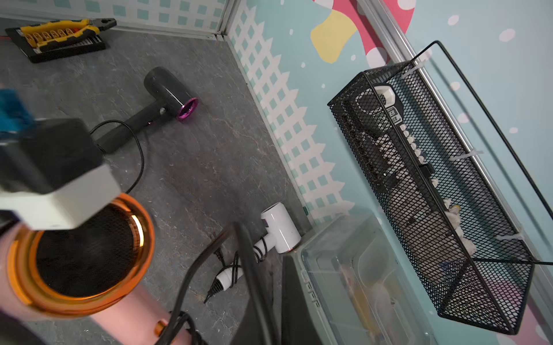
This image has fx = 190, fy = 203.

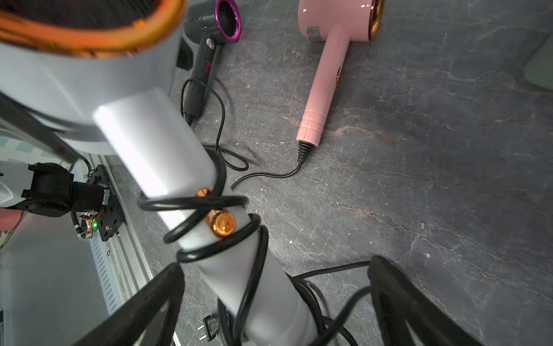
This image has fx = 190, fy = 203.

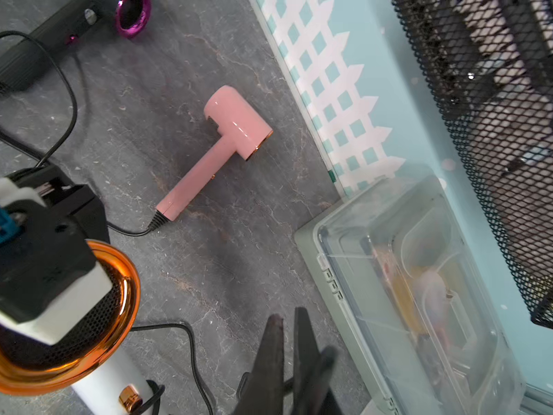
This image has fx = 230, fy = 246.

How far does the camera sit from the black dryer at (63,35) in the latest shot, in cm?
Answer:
33.5
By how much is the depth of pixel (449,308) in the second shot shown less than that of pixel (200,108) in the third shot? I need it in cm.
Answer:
24.2
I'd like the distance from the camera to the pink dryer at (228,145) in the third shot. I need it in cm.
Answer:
41.0
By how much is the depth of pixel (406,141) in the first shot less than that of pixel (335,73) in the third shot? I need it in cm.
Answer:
13.0
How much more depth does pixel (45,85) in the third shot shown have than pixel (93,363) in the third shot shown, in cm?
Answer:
19.3
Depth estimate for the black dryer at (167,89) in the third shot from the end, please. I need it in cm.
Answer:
46.7
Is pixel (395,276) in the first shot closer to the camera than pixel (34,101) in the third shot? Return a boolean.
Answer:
false
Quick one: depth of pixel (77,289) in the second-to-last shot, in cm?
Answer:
44.1
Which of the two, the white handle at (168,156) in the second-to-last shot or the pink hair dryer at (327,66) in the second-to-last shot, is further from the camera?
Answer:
pink hair dryer
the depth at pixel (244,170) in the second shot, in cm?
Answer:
33.7
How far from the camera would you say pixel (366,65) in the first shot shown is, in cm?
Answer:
44.2
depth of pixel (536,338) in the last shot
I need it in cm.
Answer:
37.4
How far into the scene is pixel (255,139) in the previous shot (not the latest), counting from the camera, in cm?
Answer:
34.6
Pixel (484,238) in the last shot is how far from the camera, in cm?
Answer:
37.6
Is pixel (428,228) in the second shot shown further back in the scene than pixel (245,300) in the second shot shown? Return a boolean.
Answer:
true
